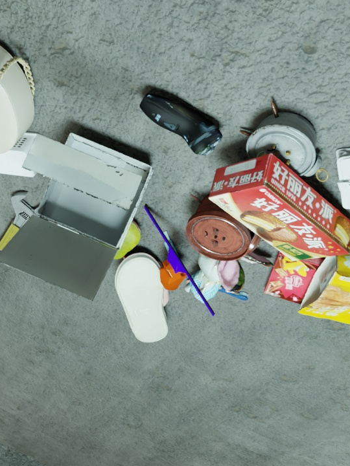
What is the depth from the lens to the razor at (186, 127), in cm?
94.4
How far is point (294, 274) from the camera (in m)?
1.137
